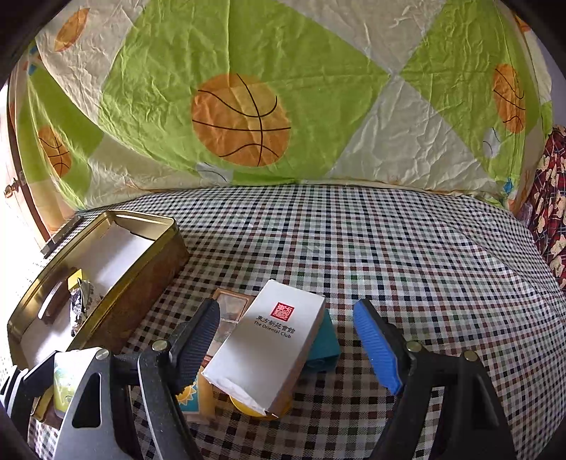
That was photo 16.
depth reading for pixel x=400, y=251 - 23.9 centimetres
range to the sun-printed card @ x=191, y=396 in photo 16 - 10.2 centimetres
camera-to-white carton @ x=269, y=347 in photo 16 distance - 10.6 centimetres
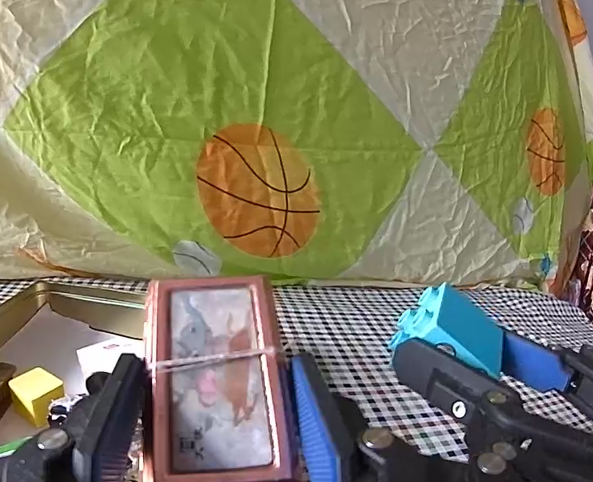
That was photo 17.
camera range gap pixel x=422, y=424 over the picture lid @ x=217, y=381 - 17.5 centimetres
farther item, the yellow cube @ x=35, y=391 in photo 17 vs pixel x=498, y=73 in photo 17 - pixel x=498, y=73 in photo 17
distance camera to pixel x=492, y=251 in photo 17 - 61.9 centimetres
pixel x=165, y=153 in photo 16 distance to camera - 32.8 centimetres
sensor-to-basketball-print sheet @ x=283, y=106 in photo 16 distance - 27.1 centimetres
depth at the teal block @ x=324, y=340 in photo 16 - 13.2 centimetres
